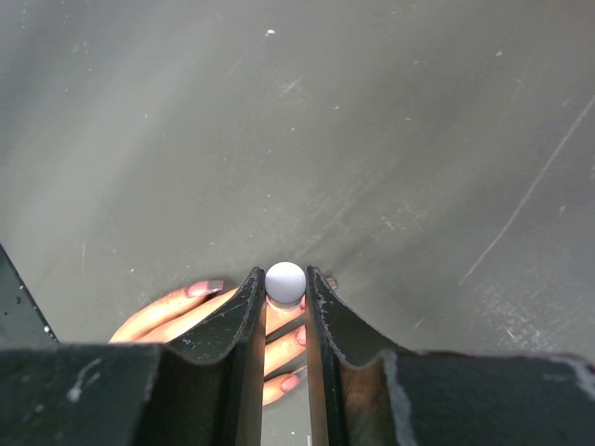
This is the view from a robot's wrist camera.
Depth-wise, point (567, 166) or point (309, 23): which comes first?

point (567, 166)

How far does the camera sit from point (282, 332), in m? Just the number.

0.208

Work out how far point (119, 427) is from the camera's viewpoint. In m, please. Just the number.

0.030

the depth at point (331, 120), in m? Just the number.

0.201

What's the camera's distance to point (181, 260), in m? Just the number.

0.242

